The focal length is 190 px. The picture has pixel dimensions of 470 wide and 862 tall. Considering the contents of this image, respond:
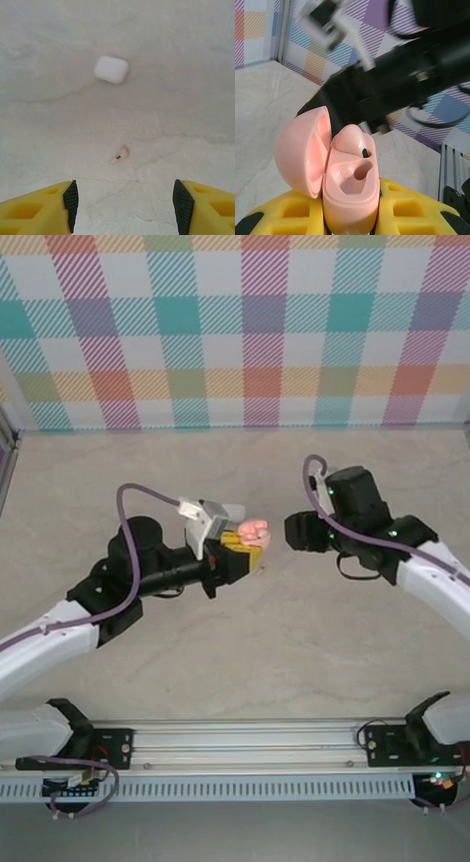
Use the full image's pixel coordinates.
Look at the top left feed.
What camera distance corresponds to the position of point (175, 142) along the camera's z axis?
0.284 metres

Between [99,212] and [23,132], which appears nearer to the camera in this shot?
[99,212]

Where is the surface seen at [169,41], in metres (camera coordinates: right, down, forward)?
(0.093, -0.136, 0.340)

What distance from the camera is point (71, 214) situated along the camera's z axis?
0.085 meters

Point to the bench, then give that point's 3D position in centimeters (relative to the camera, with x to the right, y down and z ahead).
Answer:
(212,98), at (14.5, -2.9, 28.9)

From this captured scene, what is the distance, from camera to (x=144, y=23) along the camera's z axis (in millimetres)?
368

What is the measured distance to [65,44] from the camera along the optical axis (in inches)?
16.08

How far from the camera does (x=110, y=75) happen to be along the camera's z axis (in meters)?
0.333

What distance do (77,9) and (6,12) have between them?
0.211m

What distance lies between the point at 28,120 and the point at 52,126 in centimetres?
5.7

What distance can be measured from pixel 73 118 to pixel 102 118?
5.4 centimetres

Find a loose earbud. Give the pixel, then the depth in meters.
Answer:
[119, 156], 0.299 meters

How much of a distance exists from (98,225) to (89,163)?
0.296 ft

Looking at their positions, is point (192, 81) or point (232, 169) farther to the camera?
point (192, 81)

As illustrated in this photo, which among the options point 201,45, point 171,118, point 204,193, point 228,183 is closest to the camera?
point 204,193

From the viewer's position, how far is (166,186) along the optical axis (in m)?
0.268

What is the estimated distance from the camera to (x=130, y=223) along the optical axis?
267mm

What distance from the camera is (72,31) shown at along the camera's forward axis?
1.362 ft

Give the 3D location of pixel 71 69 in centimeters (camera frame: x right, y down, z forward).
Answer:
(-9.0, -9.5, 38.3)
